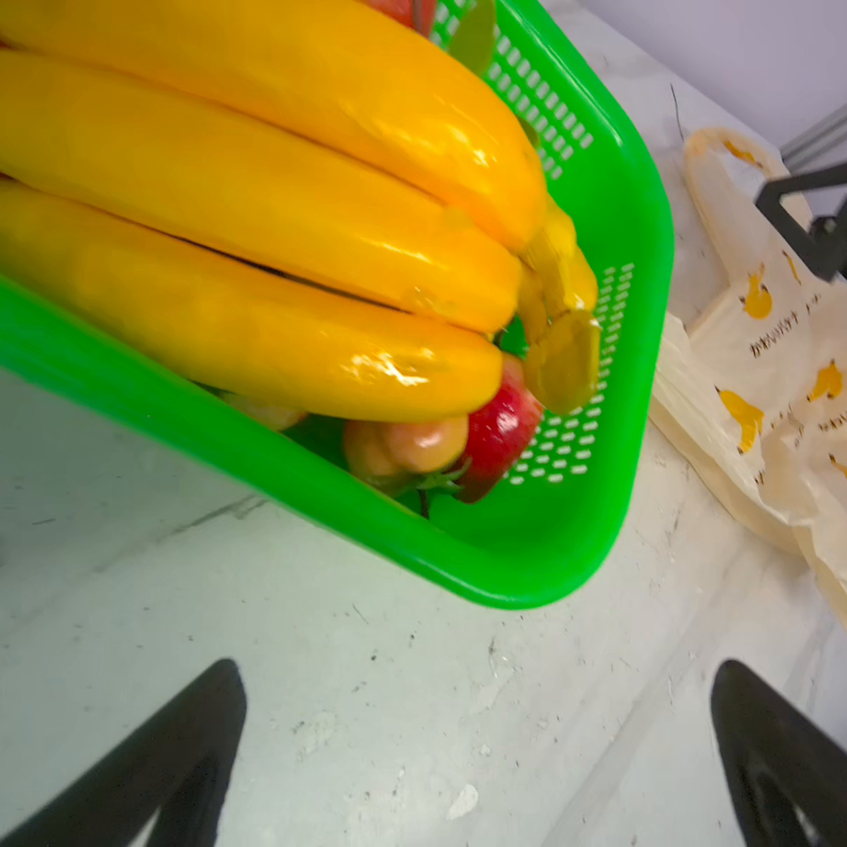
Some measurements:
1. Quick sanity check: is the cream plastic bag at (761, 407) closer than 7.1 inches to the end effector tips?
no
2. The gripper tips — how far from the green basket at (535, 531) (inches)? Write numbers in words.
four inches
